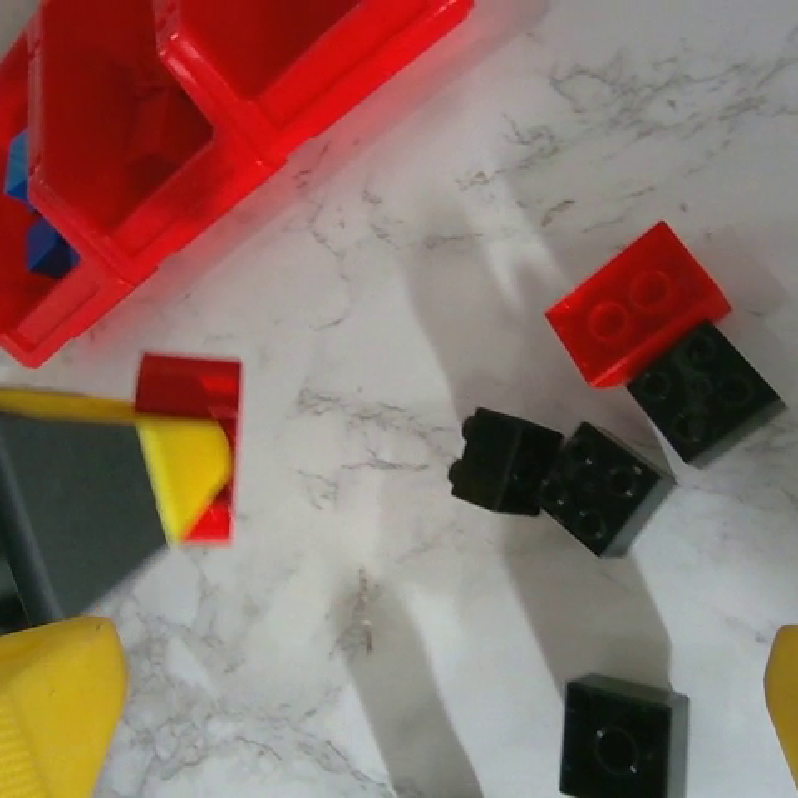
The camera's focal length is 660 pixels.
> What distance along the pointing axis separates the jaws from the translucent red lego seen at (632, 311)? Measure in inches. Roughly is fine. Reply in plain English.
Along the tool axis, the translucent red lego seen at (632, 311) sits beyond the tool tip by 5 inches.
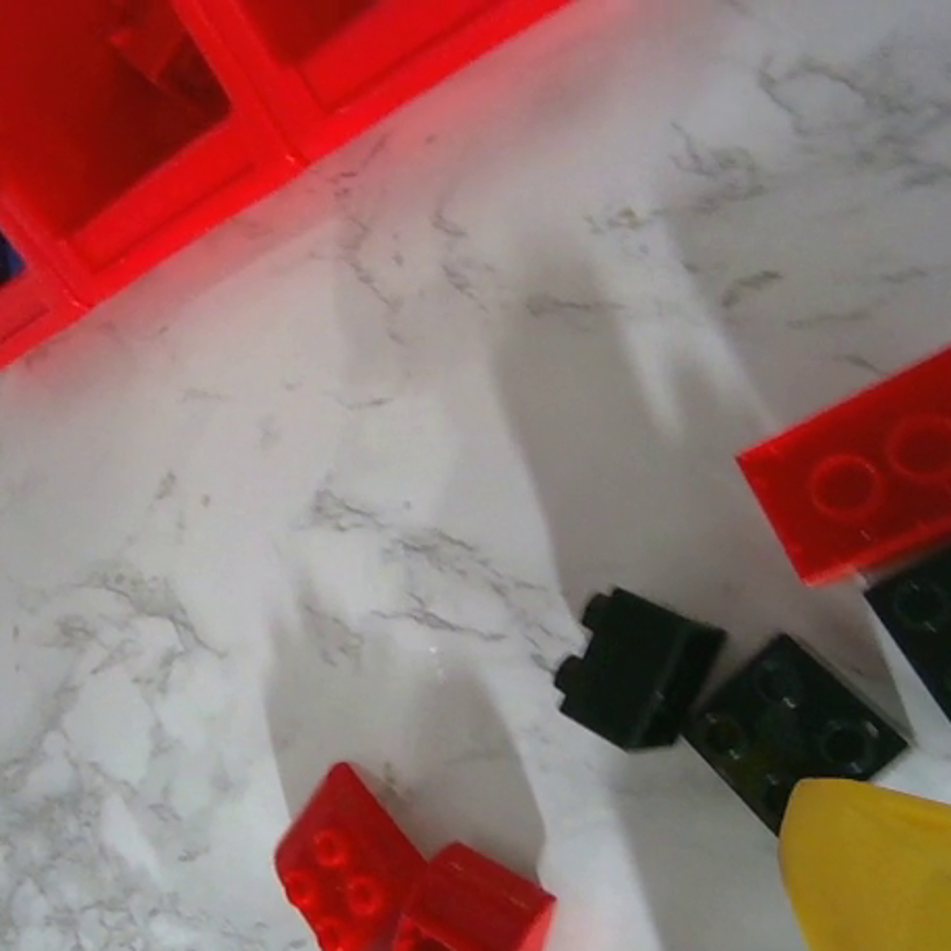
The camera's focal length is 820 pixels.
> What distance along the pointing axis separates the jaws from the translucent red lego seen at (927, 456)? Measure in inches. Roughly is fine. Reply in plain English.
Along the tool axis, the translucent red lego seen at (927, 456) sits beyond the tool tip by 3 inches.
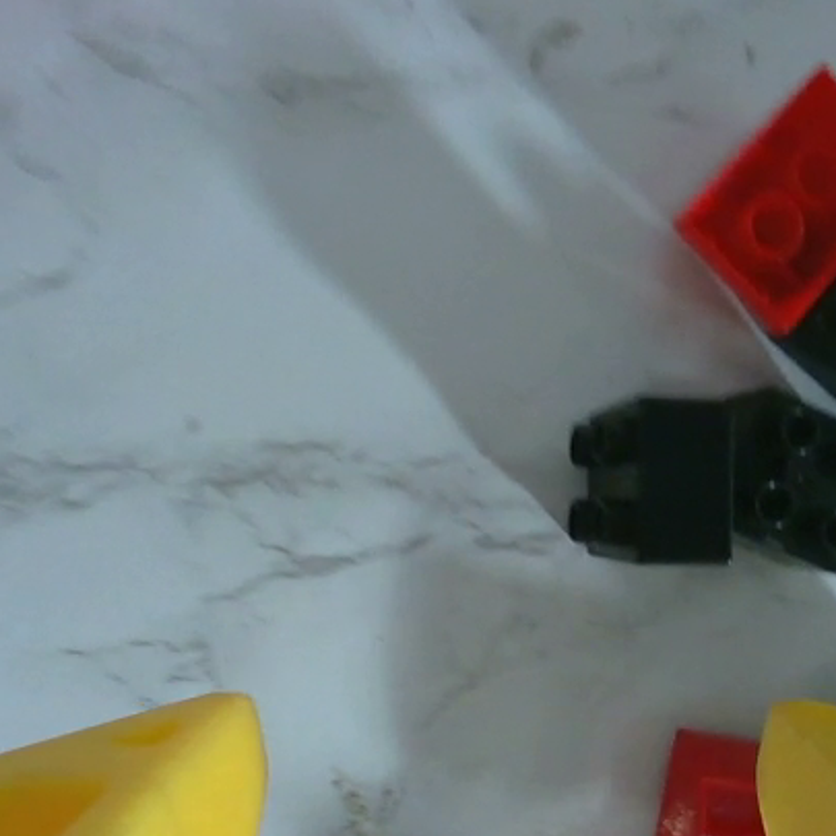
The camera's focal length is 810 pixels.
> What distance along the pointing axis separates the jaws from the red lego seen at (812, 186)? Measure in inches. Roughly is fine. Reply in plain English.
Along the tool axis, the red lego seen at (812, 186) sits beyond the tool tip by 4 inches.
